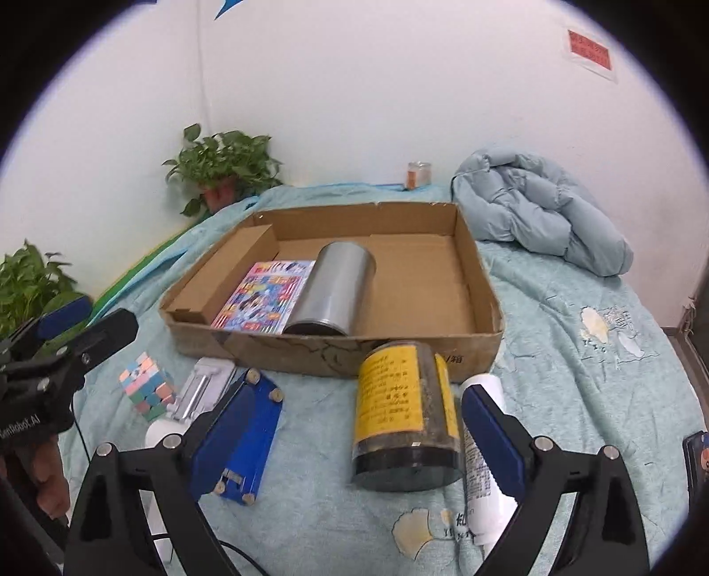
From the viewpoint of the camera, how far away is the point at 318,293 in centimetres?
29.1

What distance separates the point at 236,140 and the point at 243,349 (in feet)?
2.882

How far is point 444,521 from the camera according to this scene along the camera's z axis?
165mm

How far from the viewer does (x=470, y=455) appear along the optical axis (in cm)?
19.2

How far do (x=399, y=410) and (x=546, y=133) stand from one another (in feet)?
3.726

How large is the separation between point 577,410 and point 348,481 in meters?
0.259

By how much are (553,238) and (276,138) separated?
1.018 m

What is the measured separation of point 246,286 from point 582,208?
2.114 ft

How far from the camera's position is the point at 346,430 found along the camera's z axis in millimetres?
252

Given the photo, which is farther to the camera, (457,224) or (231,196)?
(231,196)

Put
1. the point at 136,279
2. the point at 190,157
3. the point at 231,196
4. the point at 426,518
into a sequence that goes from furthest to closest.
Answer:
the point at 231,196 > the point at 190,157 > the point at 136,279 > the point at 426,518

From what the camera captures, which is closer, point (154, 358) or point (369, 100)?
point (154, 358)

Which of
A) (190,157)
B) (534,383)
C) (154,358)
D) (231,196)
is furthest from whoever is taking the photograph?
(231,196)

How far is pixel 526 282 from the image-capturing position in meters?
0.384

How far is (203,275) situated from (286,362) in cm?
22.4

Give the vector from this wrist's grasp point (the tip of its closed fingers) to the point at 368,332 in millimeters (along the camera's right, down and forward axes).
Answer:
(13, -3, 219)

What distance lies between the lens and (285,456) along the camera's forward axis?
0.232 metres

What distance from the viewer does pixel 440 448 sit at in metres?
0.157

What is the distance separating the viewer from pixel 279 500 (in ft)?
0.637

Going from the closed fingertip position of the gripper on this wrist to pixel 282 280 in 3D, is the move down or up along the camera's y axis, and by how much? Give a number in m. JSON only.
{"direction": "up", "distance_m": 0.077}

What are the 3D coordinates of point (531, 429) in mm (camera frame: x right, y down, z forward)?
(177, 125, 216)

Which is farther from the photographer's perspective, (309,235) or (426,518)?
(309,235)

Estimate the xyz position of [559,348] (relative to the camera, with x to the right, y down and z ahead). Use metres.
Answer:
(0.267, 0.055, 0.284)

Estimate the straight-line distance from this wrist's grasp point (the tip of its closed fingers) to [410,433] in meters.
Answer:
0.069

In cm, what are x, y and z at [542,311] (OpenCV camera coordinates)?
(28.1, 0.7, 34.7)

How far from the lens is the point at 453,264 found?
444 millimetres

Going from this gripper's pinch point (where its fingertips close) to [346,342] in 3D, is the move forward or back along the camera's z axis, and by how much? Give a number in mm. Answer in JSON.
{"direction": "forward", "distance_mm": 130}
